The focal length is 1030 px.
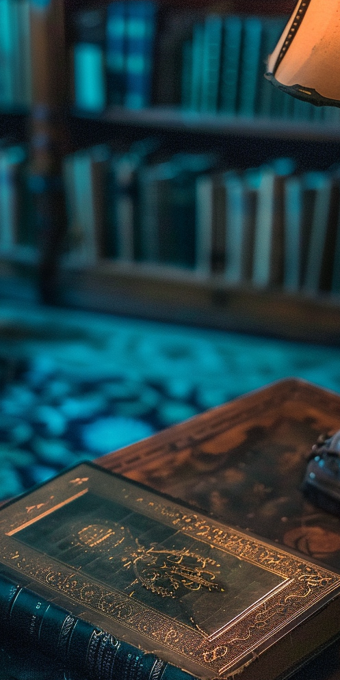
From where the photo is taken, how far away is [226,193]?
9.29 feet

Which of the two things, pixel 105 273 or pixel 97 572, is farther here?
pixel 105 273

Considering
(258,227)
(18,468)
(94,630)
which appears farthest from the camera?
(258,227)

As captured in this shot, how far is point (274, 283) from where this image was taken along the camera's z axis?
114 inches

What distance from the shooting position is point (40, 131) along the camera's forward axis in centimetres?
291

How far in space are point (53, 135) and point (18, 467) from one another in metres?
1.07

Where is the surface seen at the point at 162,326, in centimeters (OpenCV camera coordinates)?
(-2, -4, 303)

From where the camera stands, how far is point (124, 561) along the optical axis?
0.98 metres

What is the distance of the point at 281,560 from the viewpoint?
0.98 metres

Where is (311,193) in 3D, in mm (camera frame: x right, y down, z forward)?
(378, -390, 2745)

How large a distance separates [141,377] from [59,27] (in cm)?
99

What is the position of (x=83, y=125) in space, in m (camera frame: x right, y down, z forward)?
(-0.26, -0.65, 3.11)

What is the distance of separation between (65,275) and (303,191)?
2.53ft

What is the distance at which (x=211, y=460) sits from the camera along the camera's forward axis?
1.28 meters

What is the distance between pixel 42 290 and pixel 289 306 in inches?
29.7

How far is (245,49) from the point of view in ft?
8.98

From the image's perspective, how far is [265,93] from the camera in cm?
278

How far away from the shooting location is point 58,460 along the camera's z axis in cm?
230

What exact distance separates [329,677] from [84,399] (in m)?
1.73

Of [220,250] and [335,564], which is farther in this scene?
[220,250]

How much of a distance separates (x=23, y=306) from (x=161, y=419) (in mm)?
820

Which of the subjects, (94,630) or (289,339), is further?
(289,339)

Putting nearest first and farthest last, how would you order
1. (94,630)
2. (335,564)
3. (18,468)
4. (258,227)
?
(94,630), (335,564), (18,468), (258,227)
